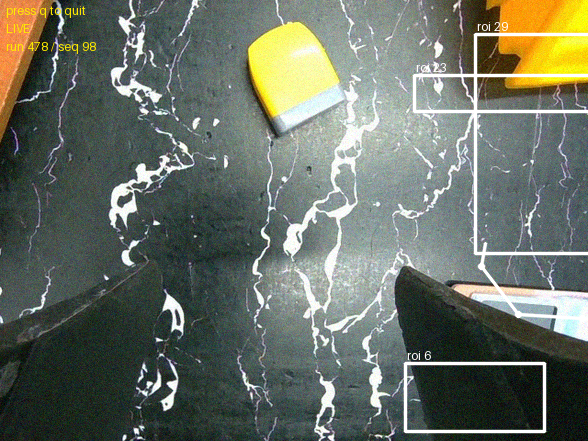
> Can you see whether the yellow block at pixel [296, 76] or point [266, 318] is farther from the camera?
point [266, 318]
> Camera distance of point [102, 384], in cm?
10.1 centimeters
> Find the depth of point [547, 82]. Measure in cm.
22.9 centimeters
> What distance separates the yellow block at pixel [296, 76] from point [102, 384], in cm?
17.6 centimeters
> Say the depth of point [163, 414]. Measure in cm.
25.5 centimeters
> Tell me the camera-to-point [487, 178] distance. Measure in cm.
26.0 centimeters
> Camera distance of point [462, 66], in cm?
25.0 centimeters
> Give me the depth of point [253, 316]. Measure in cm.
25.4 centimeters
